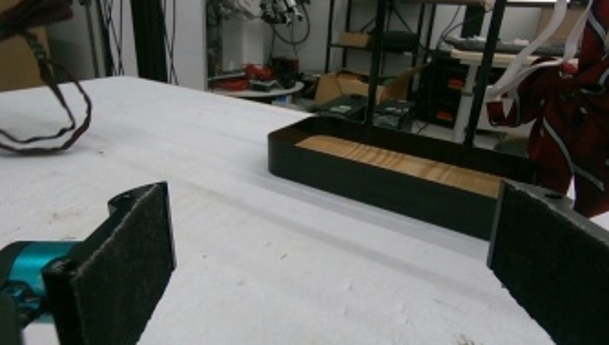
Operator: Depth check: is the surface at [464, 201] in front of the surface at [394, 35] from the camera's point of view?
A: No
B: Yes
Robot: B
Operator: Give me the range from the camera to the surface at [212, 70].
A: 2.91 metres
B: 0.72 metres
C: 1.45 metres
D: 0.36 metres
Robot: A
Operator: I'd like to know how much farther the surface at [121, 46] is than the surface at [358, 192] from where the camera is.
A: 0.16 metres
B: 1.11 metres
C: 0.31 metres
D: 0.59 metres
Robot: B
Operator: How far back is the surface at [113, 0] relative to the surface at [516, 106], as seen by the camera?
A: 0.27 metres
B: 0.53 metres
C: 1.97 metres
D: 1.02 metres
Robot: D
